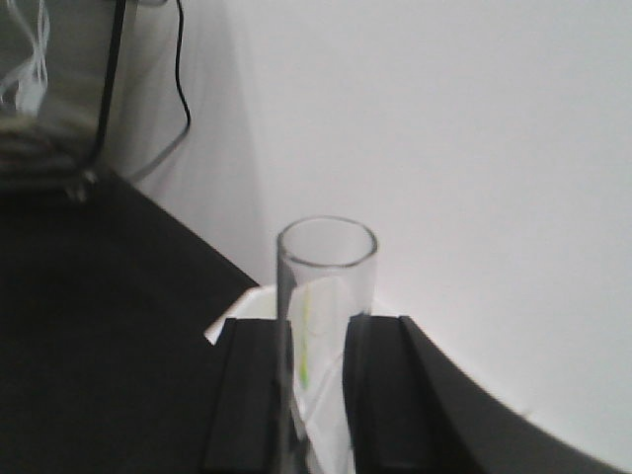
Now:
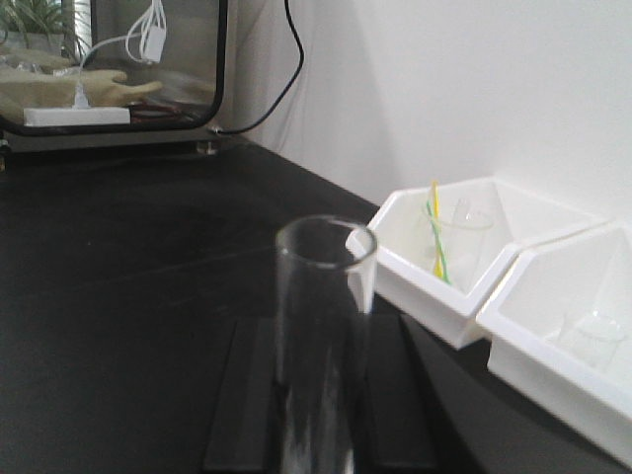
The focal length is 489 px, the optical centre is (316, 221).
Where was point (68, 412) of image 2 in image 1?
out of view
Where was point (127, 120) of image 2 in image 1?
out of view
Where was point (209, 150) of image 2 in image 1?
[82, 199]
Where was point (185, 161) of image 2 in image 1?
[54, 209]
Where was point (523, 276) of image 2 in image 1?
hidden
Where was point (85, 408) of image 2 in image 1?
out of view
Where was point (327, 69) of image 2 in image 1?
[211, 138]
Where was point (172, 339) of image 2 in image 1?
[24, 442]
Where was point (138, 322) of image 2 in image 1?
out of view
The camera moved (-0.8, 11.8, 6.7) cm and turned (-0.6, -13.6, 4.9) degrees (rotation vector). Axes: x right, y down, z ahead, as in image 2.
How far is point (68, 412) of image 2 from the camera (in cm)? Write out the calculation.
Match in image 1: out of view, so can't triangulate
Depth ≈ 36.9 cm
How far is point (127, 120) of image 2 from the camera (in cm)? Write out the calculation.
Match in image 1: out of view, so can't triangulate
Depth ≈ 89.8 cm
